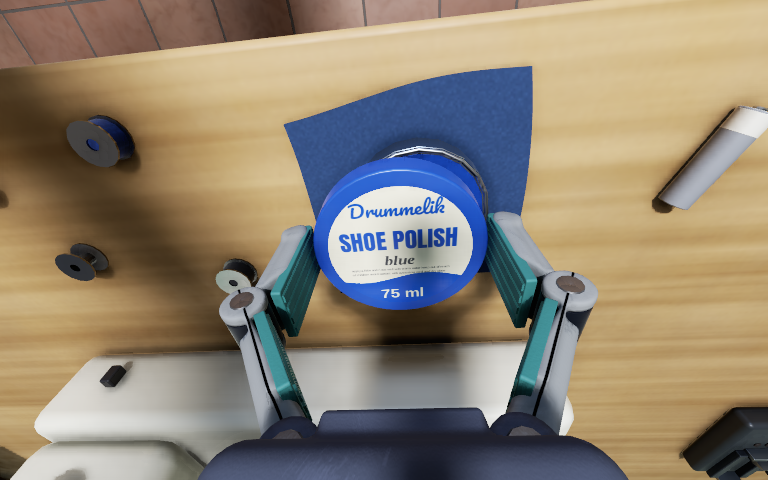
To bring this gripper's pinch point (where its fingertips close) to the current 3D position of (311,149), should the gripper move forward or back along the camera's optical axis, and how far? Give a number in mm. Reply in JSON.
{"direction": "forward", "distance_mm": 20}

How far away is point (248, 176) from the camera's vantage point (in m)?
0.168

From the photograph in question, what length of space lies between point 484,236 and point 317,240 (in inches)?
2.84

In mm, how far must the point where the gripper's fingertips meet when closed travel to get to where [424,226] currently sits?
17

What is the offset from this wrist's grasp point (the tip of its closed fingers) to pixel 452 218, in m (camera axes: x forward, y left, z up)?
(-0.013, -0.021, 0.013)

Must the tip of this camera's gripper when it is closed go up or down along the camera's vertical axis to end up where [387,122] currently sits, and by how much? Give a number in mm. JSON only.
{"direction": "up", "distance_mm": 62}

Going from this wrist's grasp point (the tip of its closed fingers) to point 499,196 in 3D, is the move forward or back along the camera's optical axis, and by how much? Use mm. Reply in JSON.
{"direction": "forward", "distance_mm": 33}

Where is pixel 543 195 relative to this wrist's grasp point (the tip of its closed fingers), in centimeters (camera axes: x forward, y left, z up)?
(3.3, -8.3, 2.9)

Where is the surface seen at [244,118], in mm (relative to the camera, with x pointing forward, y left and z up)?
(150, 70, 61)

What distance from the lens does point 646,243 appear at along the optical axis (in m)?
0.186

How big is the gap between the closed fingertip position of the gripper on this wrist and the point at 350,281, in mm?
29

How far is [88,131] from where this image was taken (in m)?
0.144

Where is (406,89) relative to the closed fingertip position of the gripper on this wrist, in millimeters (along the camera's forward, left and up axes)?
(3, -3, 74)

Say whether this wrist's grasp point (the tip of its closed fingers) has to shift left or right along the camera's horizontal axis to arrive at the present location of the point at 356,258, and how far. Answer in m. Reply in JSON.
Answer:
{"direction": "left", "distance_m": 0.020}

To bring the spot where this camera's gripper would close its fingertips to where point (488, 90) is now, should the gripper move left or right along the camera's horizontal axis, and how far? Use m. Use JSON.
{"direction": "right", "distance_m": 0.041}

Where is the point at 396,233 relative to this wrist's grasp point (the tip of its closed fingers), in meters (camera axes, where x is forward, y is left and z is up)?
(-0.008, 0.002, 0.007)

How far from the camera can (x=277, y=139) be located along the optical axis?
156 millimetres

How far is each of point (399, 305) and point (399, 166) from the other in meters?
0.073

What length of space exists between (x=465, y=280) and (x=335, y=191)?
7.4cm

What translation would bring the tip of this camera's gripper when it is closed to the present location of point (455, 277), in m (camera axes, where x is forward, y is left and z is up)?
(0.005, -0.027, -0.014)
